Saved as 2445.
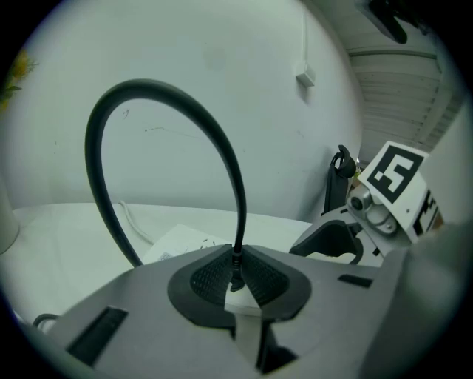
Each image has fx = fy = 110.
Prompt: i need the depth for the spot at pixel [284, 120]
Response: 35.8 cm

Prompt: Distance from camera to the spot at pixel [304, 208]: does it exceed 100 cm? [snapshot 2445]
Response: Nope

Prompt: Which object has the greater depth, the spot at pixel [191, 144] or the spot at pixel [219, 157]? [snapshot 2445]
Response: The spot at pixel [219, 157]

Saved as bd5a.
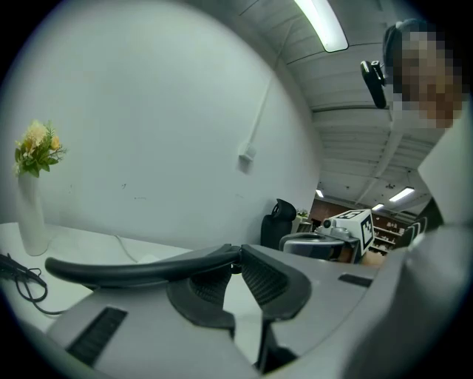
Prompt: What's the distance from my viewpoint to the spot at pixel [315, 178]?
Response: 172.9 cm

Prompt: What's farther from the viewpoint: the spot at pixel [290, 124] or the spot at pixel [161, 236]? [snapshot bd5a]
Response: The spot at pixel [290, 124]

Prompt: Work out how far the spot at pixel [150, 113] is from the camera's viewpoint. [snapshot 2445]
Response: 19.0 cm

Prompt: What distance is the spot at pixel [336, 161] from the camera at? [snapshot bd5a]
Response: 215.4 cm

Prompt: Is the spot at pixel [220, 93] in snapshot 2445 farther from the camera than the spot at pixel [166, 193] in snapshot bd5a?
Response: Nope

